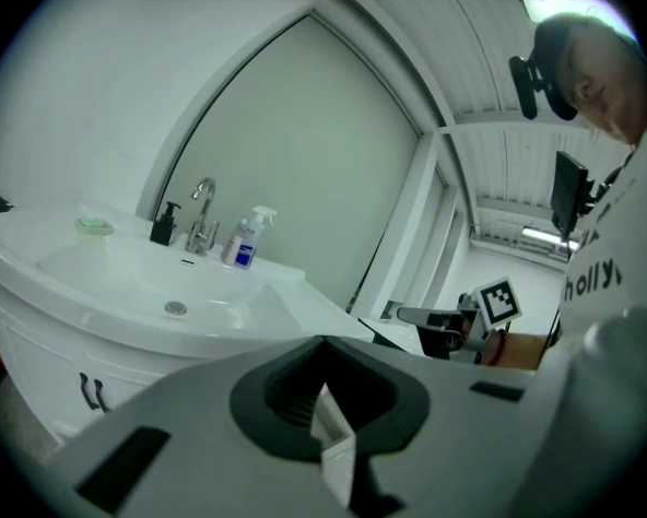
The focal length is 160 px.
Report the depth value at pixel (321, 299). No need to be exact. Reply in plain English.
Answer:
Along the camera's viewing axis, pixel (321, 299) is 63 centimetres out.
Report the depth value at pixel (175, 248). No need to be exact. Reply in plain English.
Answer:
Along the camera's viewing axis, pixel (175, 248) is 45 centimetres out.
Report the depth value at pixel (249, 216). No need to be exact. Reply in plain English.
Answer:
Along the camera's viewing axis, pixel (249, 216) is 57 centimetres out.
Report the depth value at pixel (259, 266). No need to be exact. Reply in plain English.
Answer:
Along the camera's viewing axis, pixel (259, 266) is 67 centimetres out.
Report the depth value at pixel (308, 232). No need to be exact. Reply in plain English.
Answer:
Along the camera's viewing axis, pixel (308, 232) is 104 centimetres out.
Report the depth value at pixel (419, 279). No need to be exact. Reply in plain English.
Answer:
Along the camera's viewing axis, pixel (419, 279) is 197 centimetres out.
